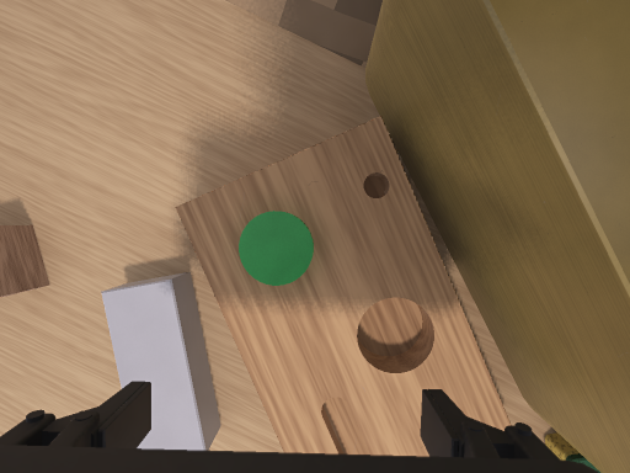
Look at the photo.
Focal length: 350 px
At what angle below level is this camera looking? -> 87 deg
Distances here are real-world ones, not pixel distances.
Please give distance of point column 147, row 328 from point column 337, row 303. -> 12.2 cm
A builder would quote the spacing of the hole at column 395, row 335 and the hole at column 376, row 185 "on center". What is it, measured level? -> 9.0 cm
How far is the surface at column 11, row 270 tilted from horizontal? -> 90 deg
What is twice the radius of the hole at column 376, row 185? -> 1.5 cm
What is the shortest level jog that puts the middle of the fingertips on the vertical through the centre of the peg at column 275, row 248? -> 6.0 cm
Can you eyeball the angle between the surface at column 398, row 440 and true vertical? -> 90 deg
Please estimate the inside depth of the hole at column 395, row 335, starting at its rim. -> 2.6 cm
